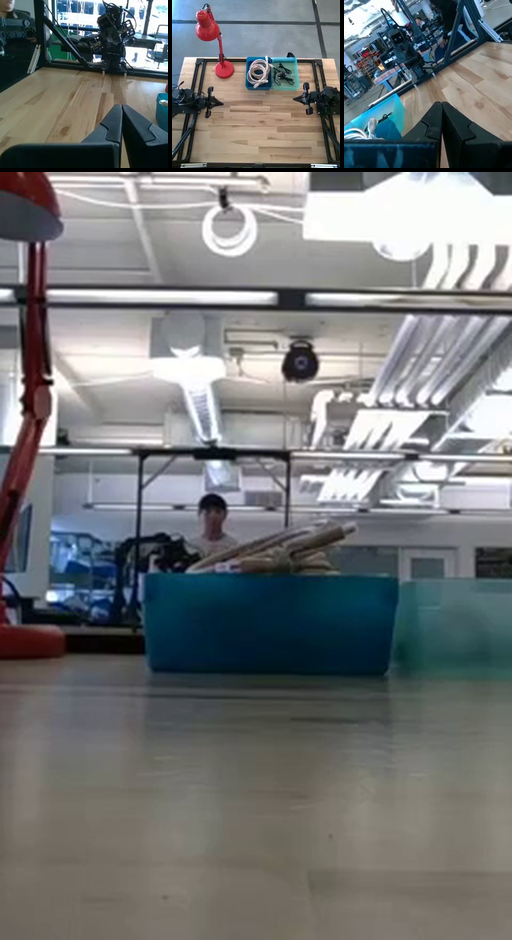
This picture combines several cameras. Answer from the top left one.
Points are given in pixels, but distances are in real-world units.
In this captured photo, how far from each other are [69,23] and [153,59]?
2.113m

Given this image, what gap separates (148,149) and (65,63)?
0.784 m

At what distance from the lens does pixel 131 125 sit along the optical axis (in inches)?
2.86

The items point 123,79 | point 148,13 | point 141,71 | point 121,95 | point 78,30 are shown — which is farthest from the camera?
point 78,30

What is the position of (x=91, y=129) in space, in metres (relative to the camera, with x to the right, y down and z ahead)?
(0.020, 0.109, 0.362)

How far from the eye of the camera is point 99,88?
57.8 centimetres

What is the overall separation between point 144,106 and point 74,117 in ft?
0.722

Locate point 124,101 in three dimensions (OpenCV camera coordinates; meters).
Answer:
(0.134, 0.059, 0.486)

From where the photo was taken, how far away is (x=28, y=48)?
88.5cm

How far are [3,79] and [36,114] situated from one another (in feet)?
1.202

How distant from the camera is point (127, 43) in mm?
676

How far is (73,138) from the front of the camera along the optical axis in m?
0.336

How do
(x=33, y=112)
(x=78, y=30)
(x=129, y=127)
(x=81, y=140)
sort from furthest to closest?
(x=78, y=30) → (x=33, y=112) → (x=81, y=140) → (x=129, y=127)

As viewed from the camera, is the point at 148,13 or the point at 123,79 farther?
the point at 148,13

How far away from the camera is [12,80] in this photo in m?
0.612

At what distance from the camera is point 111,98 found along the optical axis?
50.5 centimetres

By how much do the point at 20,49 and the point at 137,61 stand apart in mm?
3039

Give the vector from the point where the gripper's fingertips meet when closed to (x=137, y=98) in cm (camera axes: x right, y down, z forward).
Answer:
(16.1, 3.3, 40.2)

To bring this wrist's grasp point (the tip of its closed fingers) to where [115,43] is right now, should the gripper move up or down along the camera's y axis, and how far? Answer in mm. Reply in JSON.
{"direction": "up", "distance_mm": 170}

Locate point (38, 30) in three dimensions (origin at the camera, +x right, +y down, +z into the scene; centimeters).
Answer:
(-20.3, -24.7, 73.8)

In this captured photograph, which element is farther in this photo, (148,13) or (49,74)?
(148,13)

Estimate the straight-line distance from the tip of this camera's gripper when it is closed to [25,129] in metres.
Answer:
0.315

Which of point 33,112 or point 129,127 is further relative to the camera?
point 33,112

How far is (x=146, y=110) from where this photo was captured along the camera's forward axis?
439 millimetres

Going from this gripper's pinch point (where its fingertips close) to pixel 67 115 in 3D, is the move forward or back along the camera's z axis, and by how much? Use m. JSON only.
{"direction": "forward", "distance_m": 0.311}

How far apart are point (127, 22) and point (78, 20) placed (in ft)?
10.747

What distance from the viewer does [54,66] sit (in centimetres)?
79.3
